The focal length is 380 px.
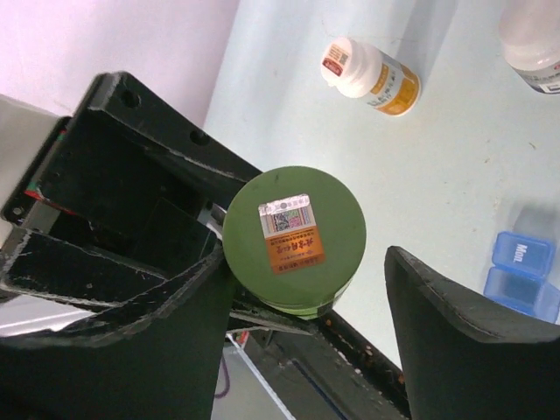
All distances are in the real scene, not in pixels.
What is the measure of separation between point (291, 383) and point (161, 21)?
606mm

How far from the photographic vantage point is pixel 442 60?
359 millimetres

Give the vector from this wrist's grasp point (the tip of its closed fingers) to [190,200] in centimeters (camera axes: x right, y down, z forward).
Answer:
(-6.0, -2.3, 5.9)

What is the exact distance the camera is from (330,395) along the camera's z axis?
16.95 inches

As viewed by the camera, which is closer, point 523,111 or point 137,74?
point 523,111

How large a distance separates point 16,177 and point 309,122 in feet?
1.271

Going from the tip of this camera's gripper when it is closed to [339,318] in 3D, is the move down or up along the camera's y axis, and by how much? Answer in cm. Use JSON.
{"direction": "down", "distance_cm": 11.2}

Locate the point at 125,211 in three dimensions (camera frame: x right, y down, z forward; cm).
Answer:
(-7.0, 0.1, 17.8)

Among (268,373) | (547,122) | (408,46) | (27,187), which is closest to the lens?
(27,187)

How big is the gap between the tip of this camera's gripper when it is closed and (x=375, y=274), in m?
0.271

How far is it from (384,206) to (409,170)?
0.047 m

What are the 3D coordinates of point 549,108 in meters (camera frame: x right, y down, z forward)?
(0.217, -0.082, 0.283)

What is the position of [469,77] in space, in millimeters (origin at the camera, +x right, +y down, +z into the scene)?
(177, -124, 336)

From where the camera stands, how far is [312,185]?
130mm

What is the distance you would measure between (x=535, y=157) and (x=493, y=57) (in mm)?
101

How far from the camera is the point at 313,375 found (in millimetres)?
454

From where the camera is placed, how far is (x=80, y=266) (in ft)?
0.483

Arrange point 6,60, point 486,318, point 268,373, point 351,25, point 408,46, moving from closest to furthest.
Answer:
point 486,318, point 408,46, point 351,25, point 268,373, point 6,60

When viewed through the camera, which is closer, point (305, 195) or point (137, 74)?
point (305, 195)

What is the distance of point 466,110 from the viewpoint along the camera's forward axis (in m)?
0.336

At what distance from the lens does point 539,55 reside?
23.1 cm

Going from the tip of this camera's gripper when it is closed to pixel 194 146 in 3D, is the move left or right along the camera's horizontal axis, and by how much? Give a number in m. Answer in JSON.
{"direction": "left", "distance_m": 0.051}

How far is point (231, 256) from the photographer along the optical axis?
0.126 m

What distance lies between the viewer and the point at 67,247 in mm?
145

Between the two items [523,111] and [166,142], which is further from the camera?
[523,111]

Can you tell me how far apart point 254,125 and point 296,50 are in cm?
13.0

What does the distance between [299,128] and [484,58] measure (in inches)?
9.69
